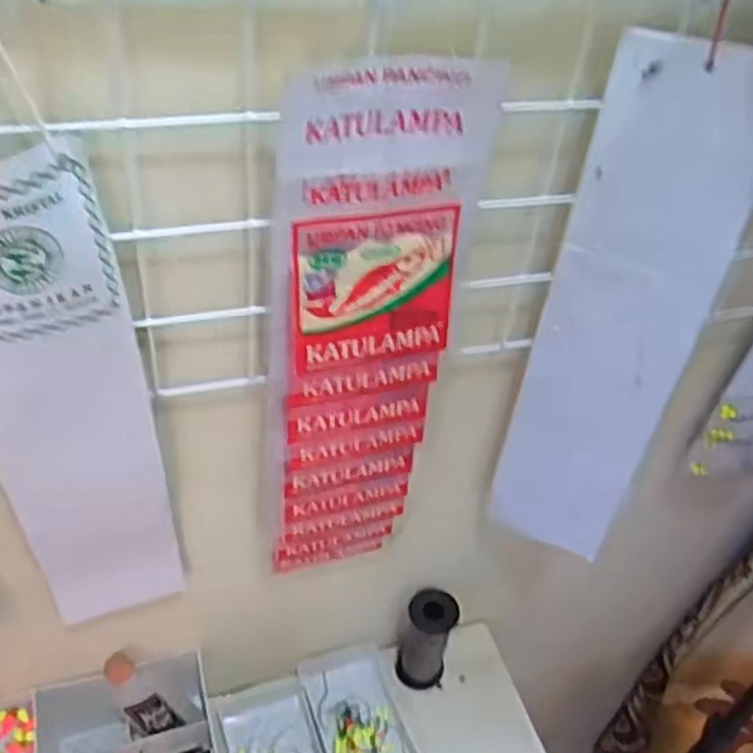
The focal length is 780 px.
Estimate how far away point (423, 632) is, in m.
0.762
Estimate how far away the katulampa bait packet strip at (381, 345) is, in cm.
50.4
